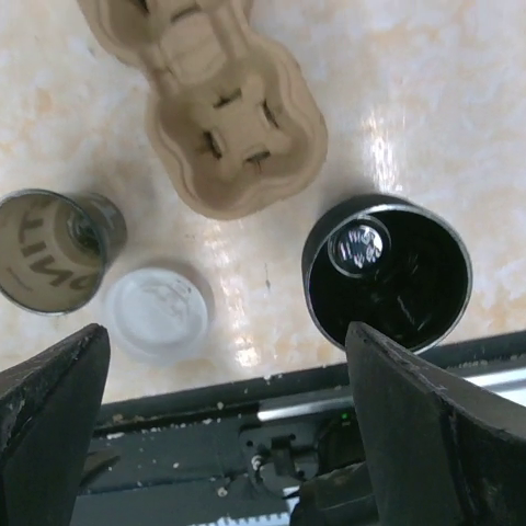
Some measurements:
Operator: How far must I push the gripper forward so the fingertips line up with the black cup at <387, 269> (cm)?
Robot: Something like 14 centimetres.
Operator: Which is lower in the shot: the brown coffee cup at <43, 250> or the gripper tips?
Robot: In the shot, the gripper tips appear lower than the brown coffee cup at <43, 250>.
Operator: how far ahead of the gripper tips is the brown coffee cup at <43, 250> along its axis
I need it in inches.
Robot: 7 inches more.
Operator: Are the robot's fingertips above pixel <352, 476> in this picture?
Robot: Yes.
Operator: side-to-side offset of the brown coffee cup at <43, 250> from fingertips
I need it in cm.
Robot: 15 centimetres left, approximately.
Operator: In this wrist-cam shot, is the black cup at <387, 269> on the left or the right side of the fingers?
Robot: It's right for the black cup at <387, 269>.
